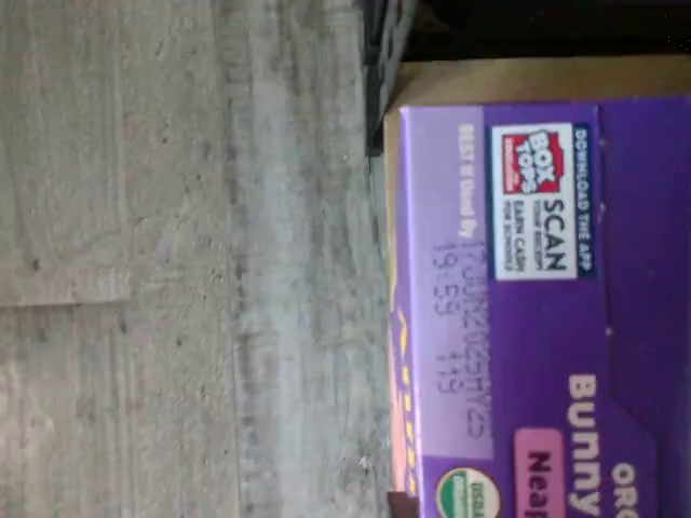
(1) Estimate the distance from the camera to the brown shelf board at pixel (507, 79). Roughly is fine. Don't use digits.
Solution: three hundred eighteen millimetres
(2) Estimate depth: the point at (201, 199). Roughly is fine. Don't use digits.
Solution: three hundred eighty-four millimetres
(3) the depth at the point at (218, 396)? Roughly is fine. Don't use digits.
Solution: three hundred eighty-three millimetres
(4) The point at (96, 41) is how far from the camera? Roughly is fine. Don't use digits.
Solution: three hundred eighty-two millimetres
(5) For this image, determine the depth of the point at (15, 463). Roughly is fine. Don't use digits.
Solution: three hundred seventy-seven millimetres
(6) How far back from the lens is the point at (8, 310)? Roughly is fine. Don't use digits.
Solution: three hundred seventy-seven millimetres
